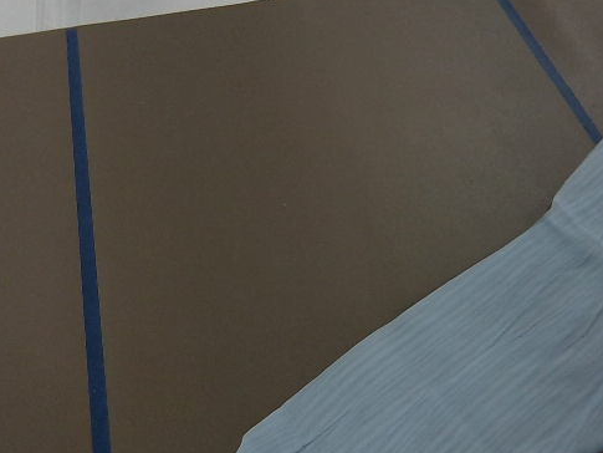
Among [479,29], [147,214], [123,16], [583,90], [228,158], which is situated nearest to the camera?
[147,214]

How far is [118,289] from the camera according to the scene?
38.0 cm

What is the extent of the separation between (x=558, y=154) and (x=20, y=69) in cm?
44.4

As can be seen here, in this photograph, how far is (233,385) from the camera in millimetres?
351

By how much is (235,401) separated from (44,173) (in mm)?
223

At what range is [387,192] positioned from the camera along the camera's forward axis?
0.430m

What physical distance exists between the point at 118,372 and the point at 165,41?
0.293 metres

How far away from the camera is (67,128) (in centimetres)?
44.8

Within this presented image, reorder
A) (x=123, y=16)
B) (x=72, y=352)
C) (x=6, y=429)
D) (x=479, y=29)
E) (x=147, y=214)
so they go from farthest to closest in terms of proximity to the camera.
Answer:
1. (x=123, y=16)
2. (x=479, y=29)
3. (x=147, y=214)
4. (x=72, y=352)
5. (x=6, y=429)

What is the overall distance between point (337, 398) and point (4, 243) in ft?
0.811

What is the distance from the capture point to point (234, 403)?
345 mm

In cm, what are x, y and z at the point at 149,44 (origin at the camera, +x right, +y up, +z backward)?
(-13.2, 15.9, -50.2)

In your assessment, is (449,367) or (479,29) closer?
(449,367)

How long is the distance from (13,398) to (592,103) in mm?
484

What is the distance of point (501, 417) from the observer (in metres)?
0.346

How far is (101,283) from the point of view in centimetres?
38.2

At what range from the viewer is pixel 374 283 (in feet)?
1.279

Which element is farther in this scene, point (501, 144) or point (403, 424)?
point (501, 144)

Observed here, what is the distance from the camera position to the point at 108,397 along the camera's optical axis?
34.4cm

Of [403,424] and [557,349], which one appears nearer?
[403,424]

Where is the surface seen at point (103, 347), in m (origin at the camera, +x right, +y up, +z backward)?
(-0.123, -0.075, -0.359)

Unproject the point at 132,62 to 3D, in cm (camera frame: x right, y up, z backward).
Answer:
(-14.4, 13.9, -49.0)
